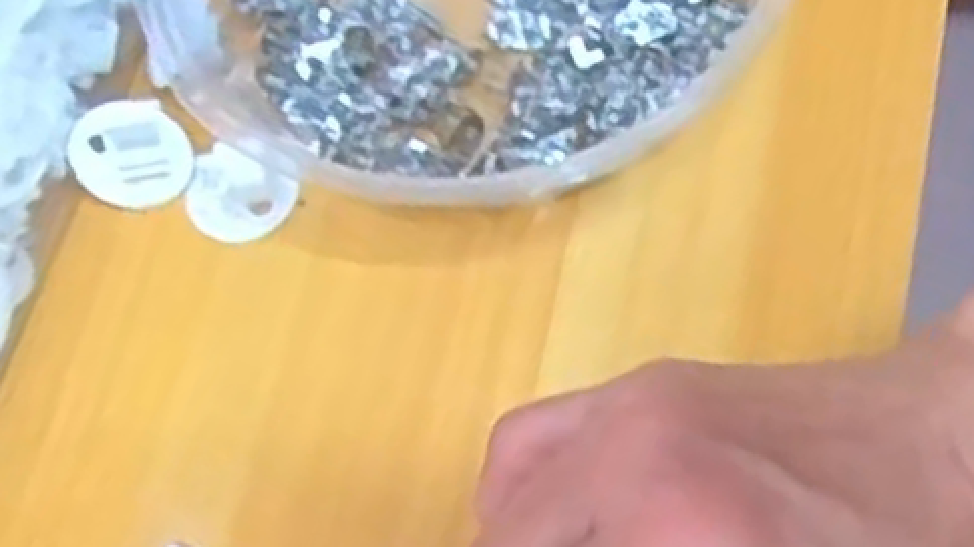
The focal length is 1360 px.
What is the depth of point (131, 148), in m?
0.39
